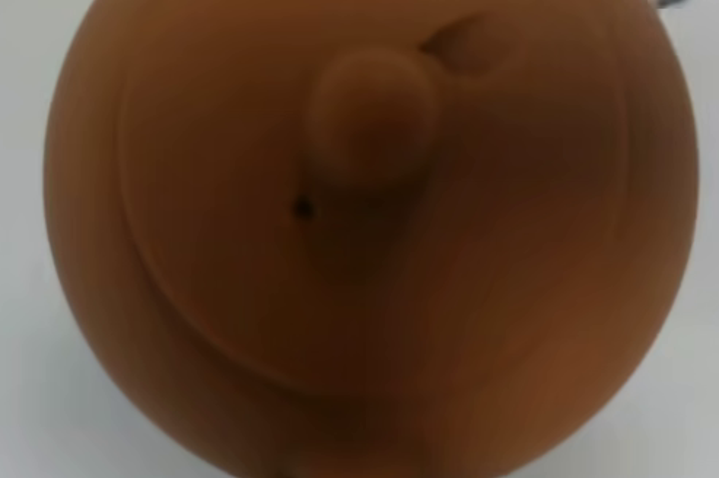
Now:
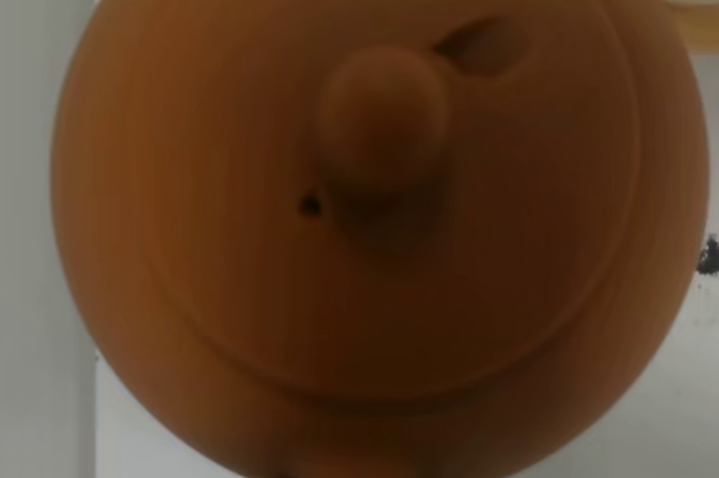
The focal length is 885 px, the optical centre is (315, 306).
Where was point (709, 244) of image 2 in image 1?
hidden
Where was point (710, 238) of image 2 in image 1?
hidden
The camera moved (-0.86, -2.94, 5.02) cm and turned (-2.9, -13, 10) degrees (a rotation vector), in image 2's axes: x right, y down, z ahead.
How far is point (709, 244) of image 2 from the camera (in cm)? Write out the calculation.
Match in image 1: hidden, so can't triangulate
Estimated depth ≈ 20.0 cm
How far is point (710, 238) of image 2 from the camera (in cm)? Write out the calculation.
Match in image 1: hidden, so can't triangulate
Estimated depth ≈ 20.0 cm
